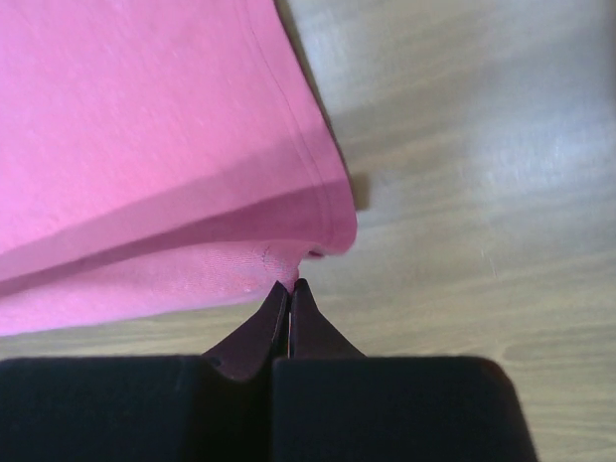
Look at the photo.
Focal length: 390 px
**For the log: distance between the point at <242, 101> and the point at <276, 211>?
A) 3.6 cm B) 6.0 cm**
B) 6.0 cm

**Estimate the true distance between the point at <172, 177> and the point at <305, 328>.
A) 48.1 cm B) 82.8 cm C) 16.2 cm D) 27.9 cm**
C) 16.2 cm

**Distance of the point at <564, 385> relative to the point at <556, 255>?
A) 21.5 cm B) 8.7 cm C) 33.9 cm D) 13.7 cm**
B) 8.7 cm

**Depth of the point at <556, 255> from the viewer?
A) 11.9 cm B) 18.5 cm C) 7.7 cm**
B) 18.5 cm

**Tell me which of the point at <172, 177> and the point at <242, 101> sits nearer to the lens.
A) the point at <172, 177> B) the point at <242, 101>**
B) the point at <242, 101>

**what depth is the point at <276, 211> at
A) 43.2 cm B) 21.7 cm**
B) 21.7 cm

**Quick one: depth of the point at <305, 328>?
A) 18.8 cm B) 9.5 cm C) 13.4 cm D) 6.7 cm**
B) 9.5 cm

